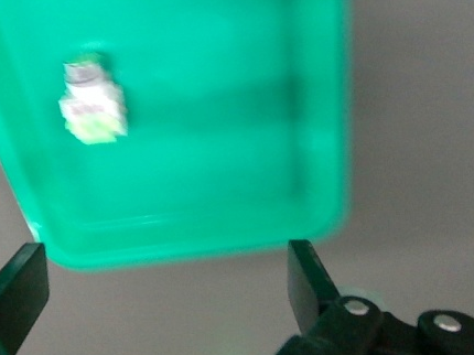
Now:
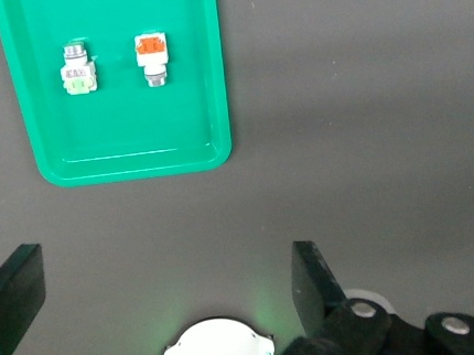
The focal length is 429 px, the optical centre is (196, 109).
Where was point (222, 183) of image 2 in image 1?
[317, 247]
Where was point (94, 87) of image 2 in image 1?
[121, 129]
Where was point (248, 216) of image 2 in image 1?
[351, 286]
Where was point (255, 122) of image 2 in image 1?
[377, 164]
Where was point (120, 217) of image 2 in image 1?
[166, 293]
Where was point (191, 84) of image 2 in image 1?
[279, 111]
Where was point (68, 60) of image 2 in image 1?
[74, 86]
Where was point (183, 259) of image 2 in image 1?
[254, 338]
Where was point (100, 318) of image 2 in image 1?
out of view
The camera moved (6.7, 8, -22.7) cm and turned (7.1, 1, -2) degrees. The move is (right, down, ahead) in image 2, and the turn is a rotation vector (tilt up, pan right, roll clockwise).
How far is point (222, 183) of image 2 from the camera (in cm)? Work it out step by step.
In image 1: (317, 247)
Lens distortion: small
With the camera's turn undone = (317, 247) rotated by (-7.1, -1, 2) degrees = (309, 312)
Disparity in y = 312 - 183 = 129 px
Pixels from centre = 312 - 109 = 203 px
Depth = (focal length × move down - pixels from centre × move ahead) / disparity = (429 × 8 - 203 × (-22.7)) / 129 = (3432 - (-4608.1)) / 129 = 8040.1 / 129 = 62.3 cm
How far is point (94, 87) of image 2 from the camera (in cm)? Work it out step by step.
In image 1: (121, 129)
Lens distortion: small
With the camera's turn undone = (121, 129) rotated by (-7.1, -1, 2) degrees = (111, 180)
Disparity in y = 180 - 87 = 93 px
Pixels from centre = 180 - 109 = 71 px
Depth = (focal length × move down - pixels from centre × move ahead) / disparity = (429 × 8 - 71 × (-22.7)) / 93 = (3432 - (-1611.7)) / 93 = 5043.7 / 93 = 54.2 cm
